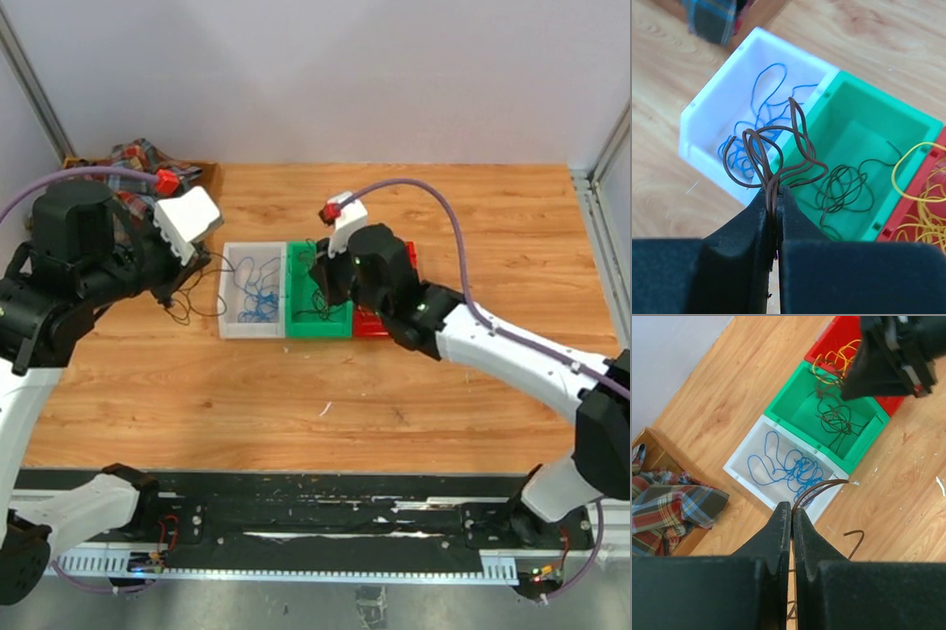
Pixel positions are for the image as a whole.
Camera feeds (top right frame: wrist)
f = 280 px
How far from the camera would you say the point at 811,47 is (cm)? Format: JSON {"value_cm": 41.6}
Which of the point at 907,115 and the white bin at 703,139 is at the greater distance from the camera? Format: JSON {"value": "white bin at 703,139"}
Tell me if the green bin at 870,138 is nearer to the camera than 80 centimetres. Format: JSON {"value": true}
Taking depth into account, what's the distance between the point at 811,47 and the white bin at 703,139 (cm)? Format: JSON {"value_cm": 20.8}
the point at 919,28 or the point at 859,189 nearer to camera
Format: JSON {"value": "point at 859,189"}
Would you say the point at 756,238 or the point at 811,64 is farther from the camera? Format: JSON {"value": "point at 811,64"}
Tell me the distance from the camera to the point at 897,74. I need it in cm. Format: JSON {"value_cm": 38.5}
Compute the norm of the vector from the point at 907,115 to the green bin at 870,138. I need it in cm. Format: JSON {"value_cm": 7.7}
